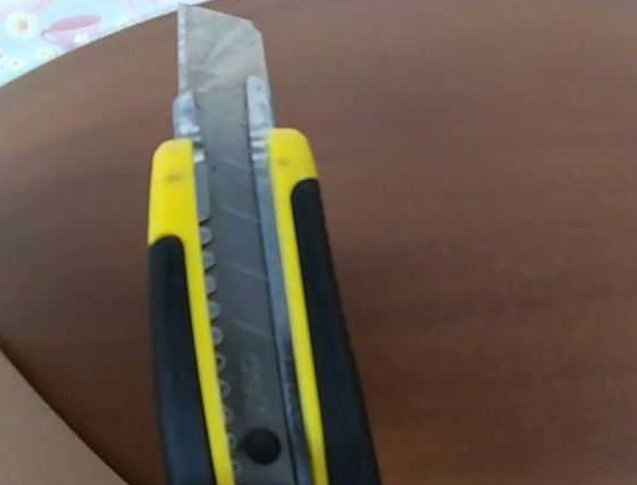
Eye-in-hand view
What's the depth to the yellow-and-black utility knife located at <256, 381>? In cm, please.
approx. 7 centimetres
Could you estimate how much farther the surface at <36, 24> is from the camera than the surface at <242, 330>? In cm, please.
approx. 29 centimetres
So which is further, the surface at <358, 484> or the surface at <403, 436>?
the surface at <403, 436>
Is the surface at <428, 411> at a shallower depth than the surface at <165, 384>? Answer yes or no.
no
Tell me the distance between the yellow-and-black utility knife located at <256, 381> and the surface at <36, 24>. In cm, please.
approx. 46 centimetres
